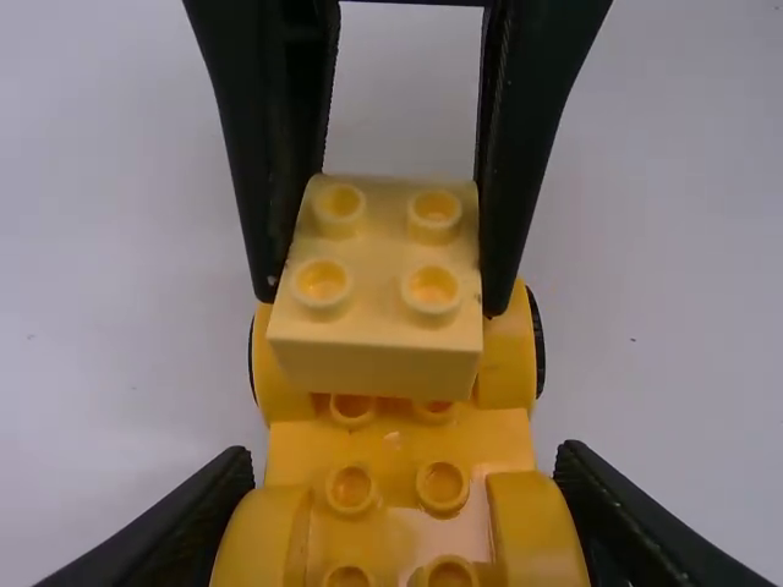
Camera frame question: should the TCP go up or down to point at the pale yellow block seen at (365,323)?
Answer: up
